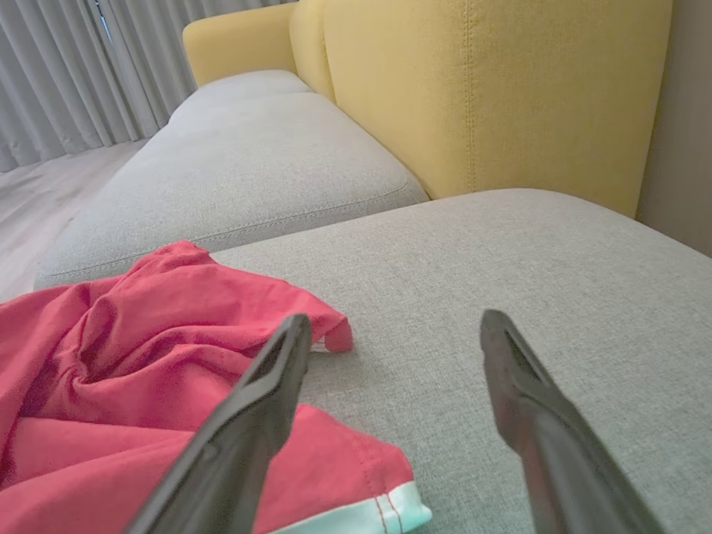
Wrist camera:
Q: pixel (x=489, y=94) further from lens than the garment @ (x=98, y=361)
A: Yes.
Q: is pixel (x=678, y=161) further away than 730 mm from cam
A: No.
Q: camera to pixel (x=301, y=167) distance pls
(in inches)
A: Its depth is about 26.0 in.
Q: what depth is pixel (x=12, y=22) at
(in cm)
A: 292.4 cm or so.
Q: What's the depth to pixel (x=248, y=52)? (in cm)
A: It's 249.0 cm away.
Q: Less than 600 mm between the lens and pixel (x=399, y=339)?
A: Yes.
